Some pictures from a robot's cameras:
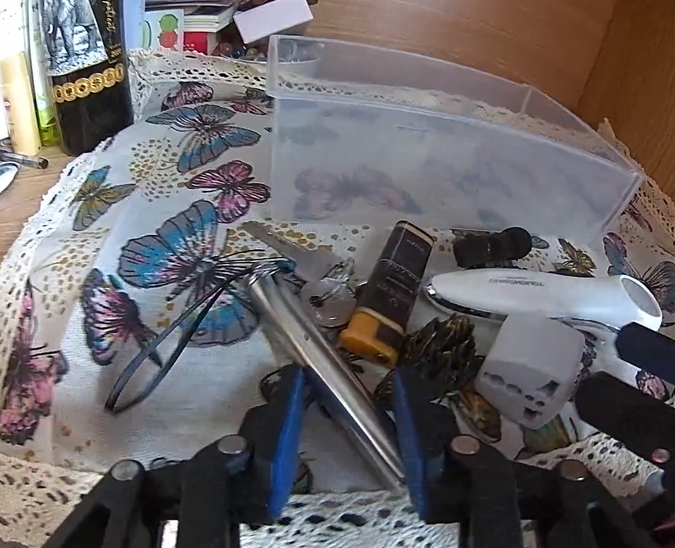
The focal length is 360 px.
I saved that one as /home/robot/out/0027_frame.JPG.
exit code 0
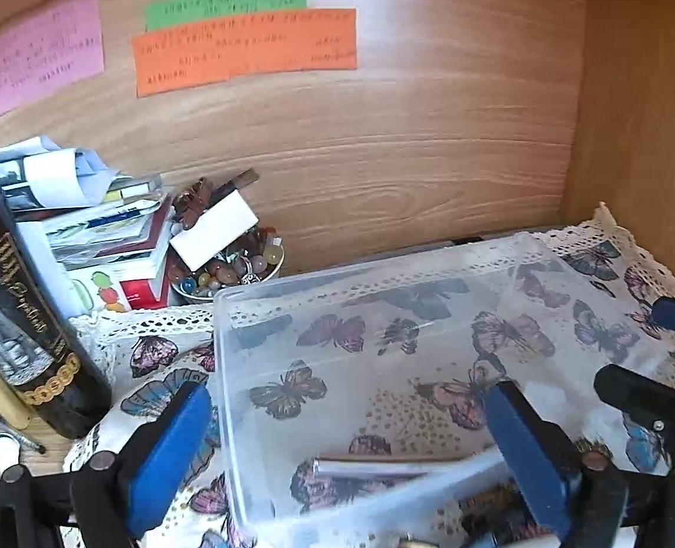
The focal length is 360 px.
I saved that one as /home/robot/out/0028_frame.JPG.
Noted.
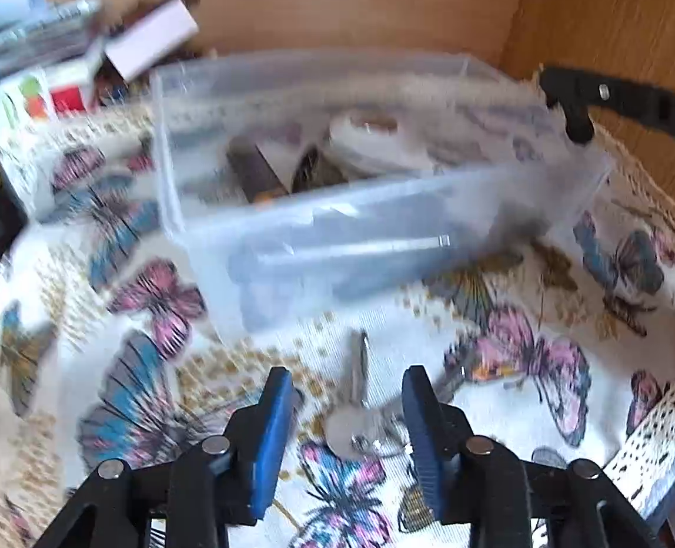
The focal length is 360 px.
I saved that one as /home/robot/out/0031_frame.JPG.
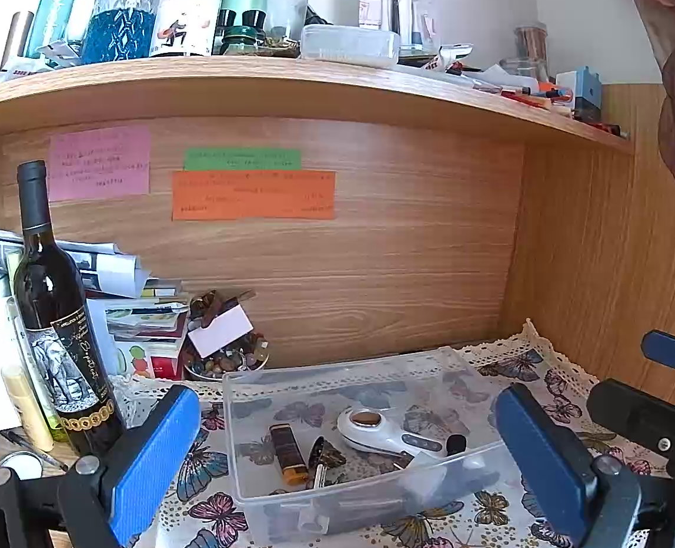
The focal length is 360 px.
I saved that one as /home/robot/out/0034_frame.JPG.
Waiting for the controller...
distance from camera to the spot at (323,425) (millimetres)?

366

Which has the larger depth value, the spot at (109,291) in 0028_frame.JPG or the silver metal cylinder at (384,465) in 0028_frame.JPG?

spot at (109,291) in 0028_frame.JPG

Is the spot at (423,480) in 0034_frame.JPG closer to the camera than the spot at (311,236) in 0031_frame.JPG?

No

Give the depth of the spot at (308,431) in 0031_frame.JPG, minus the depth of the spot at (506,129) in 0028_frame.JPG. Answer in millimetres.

-245

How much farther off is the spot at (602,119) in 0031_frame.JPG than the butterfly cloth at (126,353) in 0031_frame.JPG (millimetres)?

181

